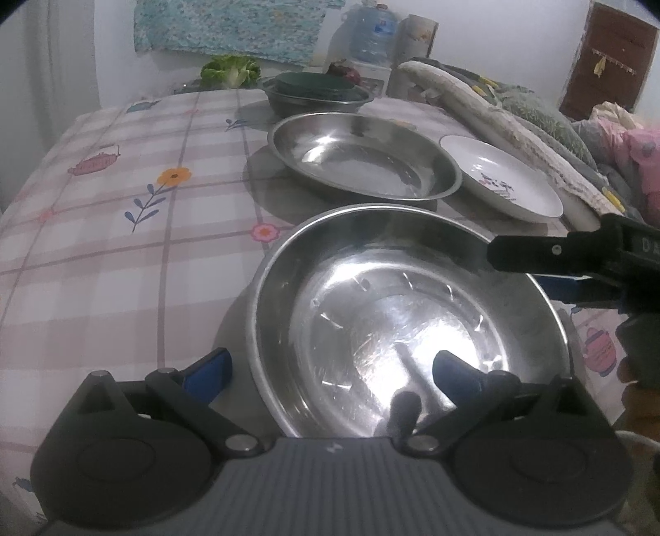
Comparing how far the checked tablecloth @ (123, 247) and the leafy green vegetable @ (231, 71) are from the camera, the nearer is the checked tablecloth.
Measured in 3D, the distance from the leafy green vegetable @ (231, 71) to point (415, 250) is 654 mm.
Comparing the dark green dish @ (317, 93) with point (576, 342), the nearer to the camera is point (576, 342).
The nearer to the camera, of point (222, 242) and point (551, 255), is point (551, 255).
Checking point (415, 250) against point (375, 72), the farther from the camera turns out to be point (375, 72).
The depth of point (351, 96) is 362 mm.
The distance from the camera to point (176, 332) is 159 mm.
